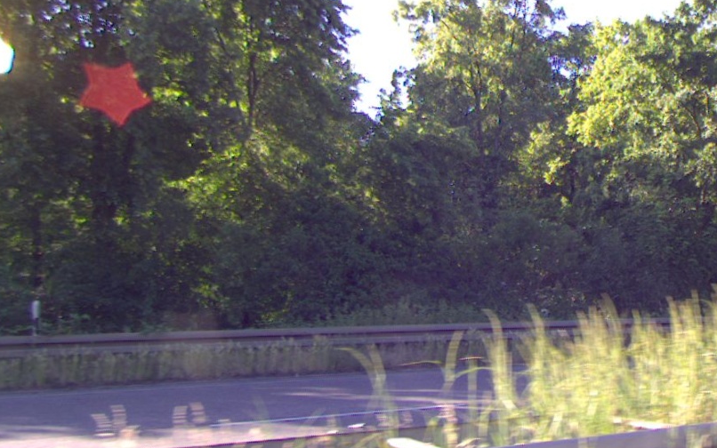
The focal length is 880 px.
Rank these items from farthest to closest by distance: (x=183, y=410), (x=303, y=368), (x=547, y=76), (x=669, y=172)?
(x=547, y=76) → (x=669, y=172) → (x=303, y=368) → (x=183, y=410)

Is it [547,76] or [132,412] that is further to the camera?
[547,76]

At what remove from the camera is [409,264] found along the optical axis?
2017cm

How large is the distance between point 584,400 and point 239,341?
452 inches

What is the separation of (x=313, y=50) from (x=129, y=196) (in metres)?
5.52

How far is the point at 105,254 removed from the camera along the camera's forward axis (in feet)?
65.1

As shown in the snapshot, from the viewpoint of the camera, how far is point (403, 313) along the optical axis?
16834 millimetres

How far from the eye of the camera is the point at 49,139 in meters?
17.7

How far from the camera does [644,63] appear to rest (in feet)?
75.8

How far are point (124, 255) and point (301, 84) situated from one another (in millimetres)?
5336

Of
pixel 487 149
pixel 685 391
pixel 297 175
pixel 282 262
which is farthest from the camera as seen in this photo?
pixel 487 149

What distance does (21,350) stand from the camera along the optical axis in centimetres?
1398

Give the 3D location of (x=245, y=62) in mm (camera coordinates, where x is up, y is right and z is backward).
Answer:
(3753, -2652, -22078)

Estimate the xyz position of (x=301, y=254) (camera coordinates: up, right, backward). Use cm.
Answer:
(-66, -120, -1958)

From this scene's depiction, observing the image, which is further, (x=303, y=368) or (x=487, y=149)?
(x=487, y=149)

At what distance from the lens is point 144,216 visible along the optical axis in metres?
19.9

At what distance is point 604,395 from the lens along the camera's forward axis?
4.03 metres

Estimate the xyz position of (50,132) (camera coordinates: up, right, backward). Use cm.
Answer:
(165, -573, -1772)

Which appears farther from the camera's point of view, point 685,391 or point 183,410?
point 183,410

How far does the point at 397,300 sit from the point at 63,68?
8.43m

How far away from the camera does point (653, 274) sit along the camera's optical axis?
20.5 metres

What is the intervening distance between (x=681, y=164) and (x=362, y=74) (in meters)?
36.4

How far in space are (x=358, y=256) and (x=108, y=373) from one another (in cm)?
668
